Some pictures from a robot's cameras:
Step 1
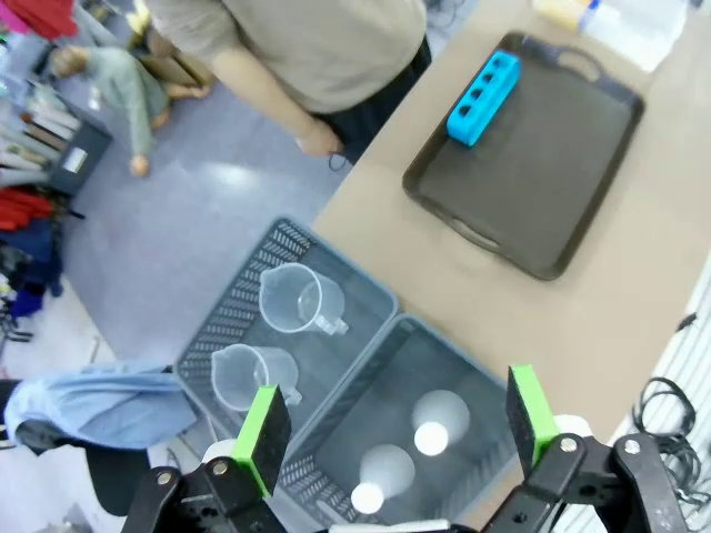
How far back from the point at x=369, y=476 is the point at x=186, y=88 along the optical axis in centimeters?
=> 151.9
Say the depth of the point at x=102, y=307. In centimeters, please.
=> 202.7
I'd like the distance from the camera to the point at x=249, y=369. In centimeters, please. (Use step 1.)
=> 63.4
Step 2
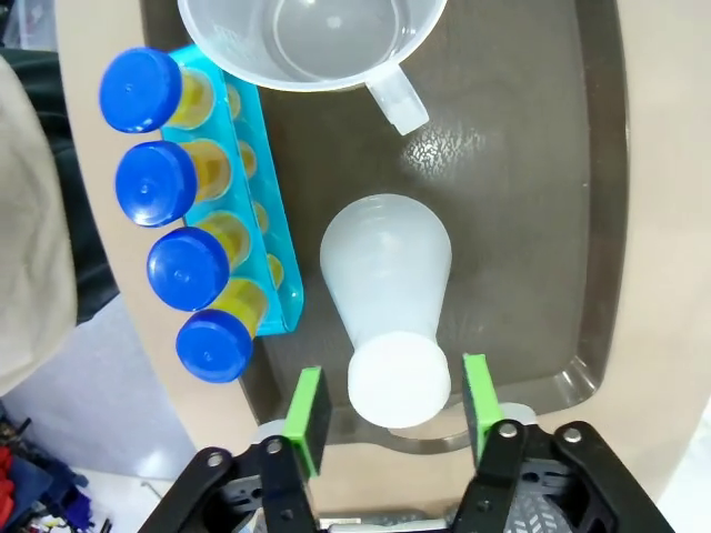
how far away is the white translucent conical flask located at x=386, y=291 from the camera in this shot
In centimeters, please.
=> 17.1
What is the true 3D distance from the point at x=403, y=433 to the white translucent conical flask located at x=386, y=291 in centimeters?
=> 19.5
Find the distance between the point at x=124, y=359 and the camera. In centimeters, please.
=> 146.3
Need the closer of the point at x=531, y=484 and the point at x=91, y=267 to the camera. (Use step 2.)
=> point at x=531, y=484
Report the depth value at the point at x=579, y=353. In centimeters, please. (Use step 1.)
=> 53.1
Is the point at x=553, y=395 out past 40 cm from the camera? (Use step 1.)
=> yes
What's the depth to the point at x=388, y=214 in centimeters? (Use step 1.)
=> 65.0
